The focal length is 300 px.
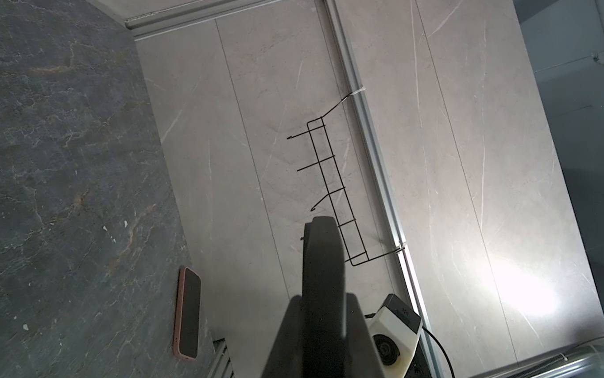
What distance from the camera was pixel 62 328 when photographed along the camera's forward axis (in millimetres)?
380

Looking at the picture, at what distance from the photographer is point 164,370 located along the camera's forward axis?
545mm

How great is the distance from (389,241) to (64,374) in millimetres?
605

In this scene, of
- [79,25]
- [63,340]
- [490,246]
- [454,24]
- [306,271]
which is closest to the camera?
[306,271]

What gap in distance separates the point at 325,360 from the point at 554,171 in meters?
0.91

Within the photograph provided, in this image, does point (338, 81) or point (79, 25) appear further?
point (338, 81)

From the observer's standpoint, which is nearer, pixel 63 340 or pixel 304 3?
pixel 63 340

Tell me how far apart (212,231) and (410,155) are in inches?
20.60

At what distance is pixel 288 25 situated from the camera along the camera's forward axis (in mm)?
709

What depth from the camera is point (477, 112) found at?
2.326ft

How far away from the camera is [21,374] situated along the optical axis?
1.090 ft

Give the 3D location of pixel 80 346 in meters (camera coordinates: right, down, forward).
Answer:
(-0.258, 0.169, 0.400)

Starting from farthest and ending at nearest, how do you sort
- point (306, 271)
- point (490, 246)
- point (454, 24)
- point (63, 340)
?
point (490, 246)
point (454, 24)
point (63, 340)
point (306, 271)

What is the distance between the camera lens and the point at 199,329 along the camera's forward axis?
684mm

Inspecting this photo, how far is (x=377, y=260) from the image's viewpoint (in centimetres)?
74.8

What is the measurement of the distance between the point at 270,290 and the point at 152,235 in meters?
0.32

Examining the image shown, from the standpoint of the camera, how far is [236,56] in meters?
0.72

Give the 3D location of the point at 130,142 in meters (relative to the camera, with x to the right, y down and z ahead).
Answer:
(-0.318, -0.085, 0.576)

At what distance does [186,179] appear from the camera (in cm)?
75.9

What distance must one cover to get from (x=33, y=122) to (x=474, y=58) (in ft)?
2.84

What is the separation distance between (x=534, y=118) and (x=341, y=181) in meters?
0.52

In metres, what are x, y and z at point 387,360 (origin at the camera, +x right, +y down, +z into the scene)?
(0.059, 0.108, 0.216)

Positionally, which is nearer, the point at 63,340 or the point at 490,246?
the point at 63,340
